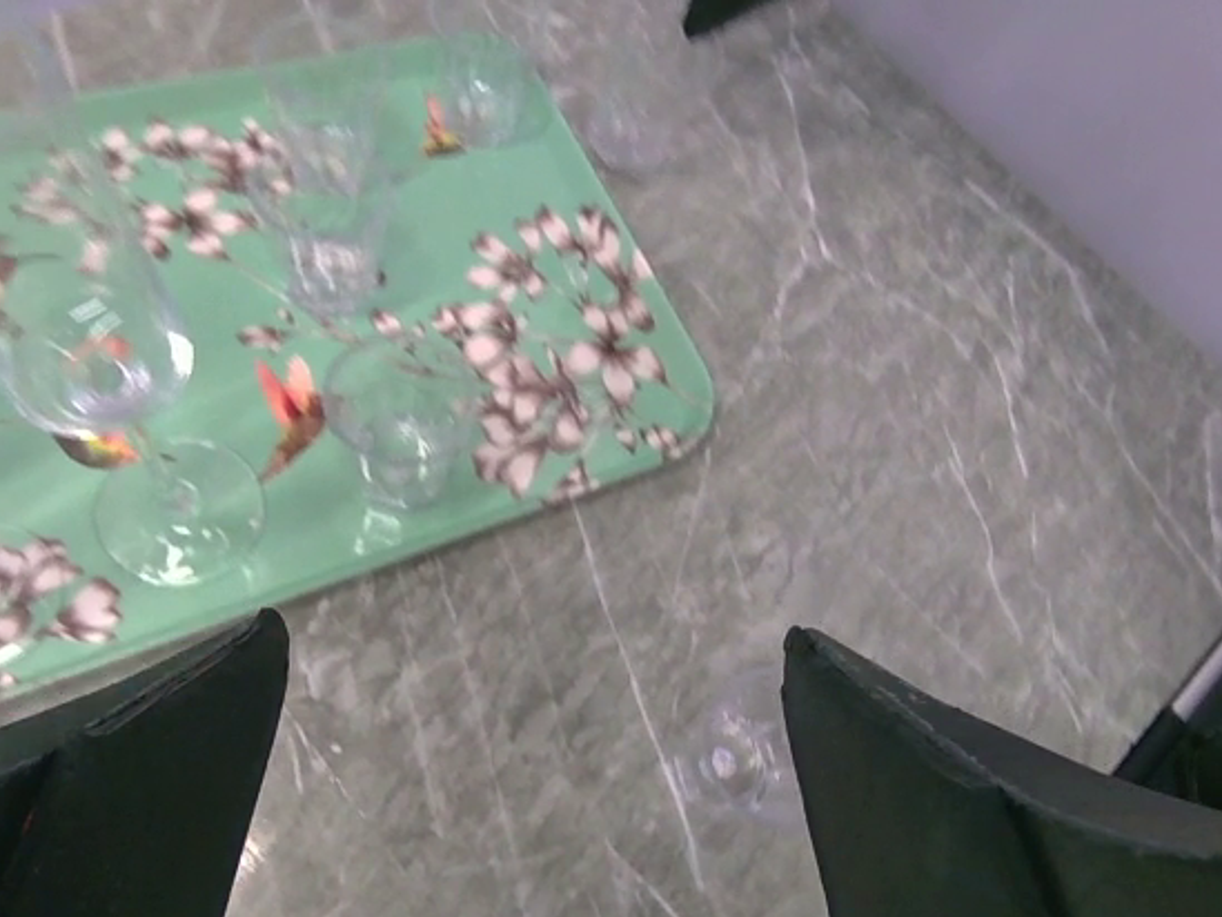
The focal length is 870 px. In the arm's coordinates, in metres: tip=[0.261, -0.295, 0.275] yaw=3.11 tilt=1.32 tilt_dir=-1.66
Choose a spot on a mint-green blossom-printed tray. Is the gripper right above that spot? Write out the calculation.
Mint-green blossom-printed tray: pixel (513, 261)
Spot straight below the gripper: (434, 823)
Offset right in the picture: about 0.019 m
Offset up in the picture: about 0.303 m
Picture right, in the arm's axes = (cos(yaw), sin(yaw)) = (cos(3.11), sin(3.11)) = (-1.000, 0.032)
Picture up, in the arm's axes = (-sin(yaw), cos(yaw)) = (-0.032, -1.000)
Move = offset right * picture right + offset up * picture up = 0.019 * (-1.000, 0.032) + 0.303 * (-0.032, -1.000) = (-0.029, -0.302) m
Goal = tip + move = (0.261, -0.295) + (-0.029, -0.302) = (0.232, -0.597) m
Length of the move = sqrt((-0.029)^2 + (-0.302)^2) = 0.303 m
Lined up (within 0.02 m)? 0.303 >= 0.02, so no
